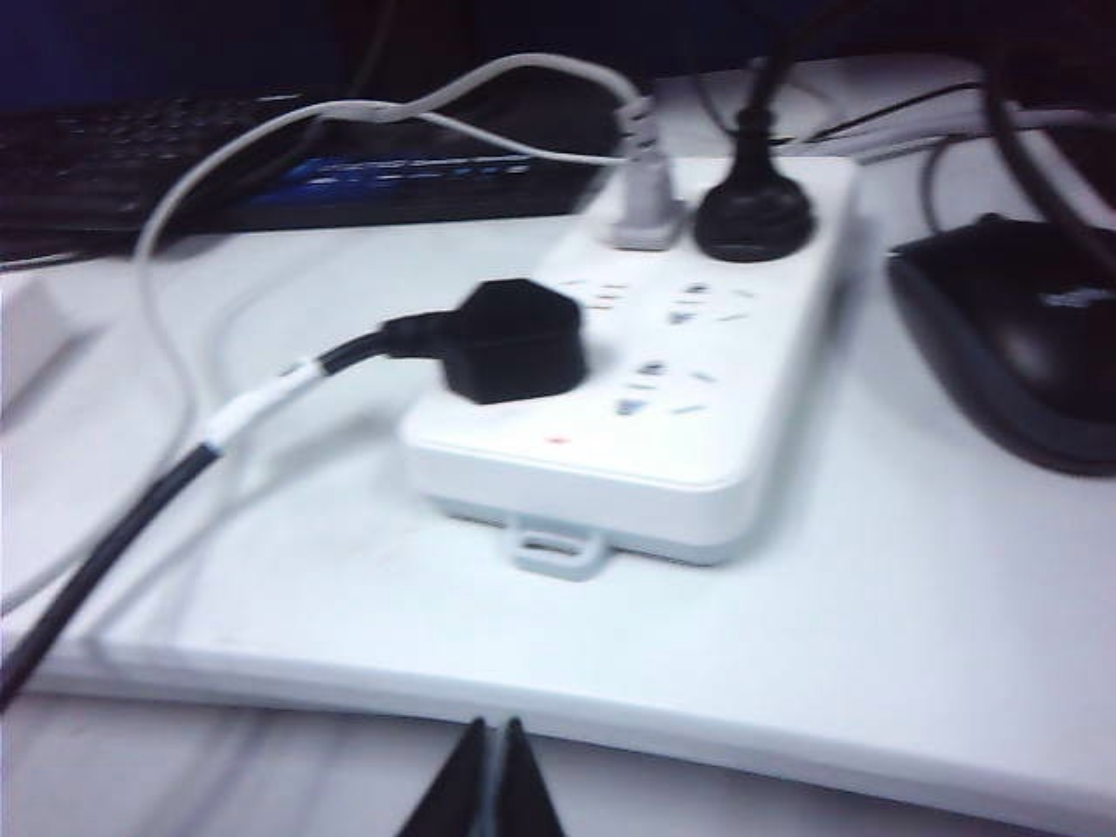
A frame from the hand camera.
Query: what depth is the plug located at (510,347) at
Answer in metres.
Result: 0.189 metres.
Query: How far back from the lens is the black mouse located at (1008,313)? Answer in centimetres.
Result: 19.8 centimetres, roughly.
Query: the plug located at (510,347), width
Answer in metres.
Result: About 0.030 metres across.
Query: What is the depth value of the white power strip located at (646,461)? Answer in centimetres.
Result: The white power strip located at (646,461) sits about 17.6 centimetres away.
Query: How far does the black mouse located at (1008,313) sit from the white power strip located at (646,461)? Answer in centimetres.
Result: That's roughly 10.1 centimetres.
